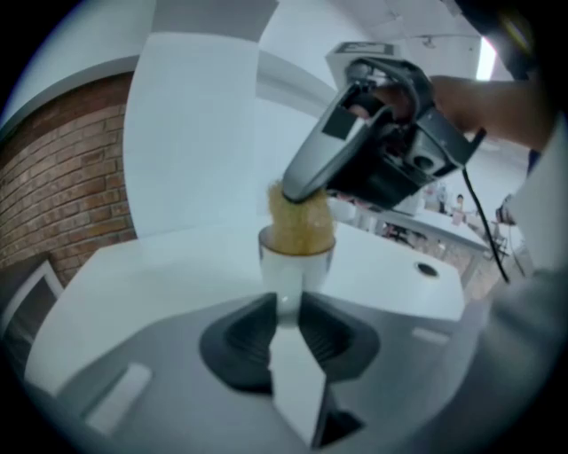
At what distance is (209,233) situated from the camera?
0.357 meters

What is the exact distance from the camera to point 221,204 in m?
0.429

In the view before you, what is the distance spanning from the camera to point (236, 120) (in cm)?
35.8

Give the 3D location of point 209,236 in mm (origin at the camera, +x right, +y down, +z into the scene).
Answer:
(-208, 29, 342)

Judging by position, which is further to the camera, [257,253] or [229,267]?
[257,253]

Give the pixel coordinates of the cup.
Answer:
(295, 266)

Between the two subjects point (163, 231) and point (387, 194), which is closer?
point (387, 194)

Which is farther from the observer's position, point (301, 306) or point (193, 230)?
point (193, 230)

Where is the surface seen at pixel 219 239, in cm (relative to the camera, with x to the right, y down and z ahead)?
(-17.0, 3.6, 32.8)

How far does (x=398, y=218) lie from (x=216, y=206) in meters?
0.835

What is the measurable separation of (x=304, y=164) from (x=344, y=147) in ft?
0.096

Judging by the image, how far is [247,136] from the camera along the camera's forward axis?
15.63 inches

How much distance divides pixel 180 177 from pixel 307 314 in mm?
461

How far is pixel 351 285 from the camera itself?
200 mm

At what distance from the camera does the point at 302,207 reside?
4.10 inches

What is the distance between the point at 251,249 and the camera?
0.292 metres

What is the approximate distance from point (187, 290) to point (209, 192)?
324 millimetres

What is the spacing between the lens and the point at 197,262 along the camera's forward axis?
232mm
